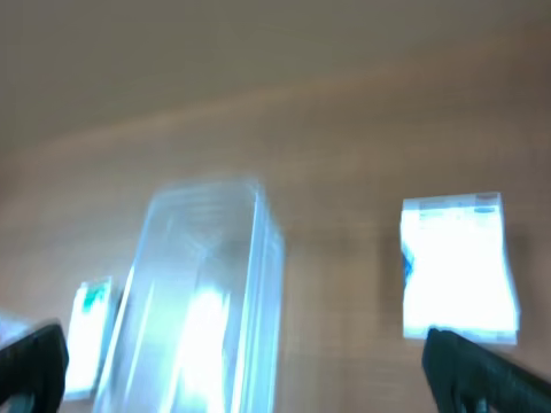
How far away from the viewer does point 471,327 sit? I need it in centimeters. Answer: 30.0
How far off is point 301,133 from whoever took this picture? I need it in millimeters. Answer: 491
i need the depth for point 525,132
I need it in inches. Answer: 15.6
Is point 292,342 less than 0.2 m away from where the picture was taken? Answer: Nope.
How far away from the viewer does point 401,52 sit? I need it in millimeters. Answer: 504
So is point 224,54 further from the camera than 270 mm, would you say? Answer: Yep.
